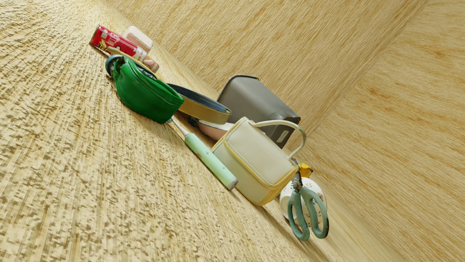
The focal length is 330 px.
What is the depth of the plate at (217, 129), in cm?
92.3
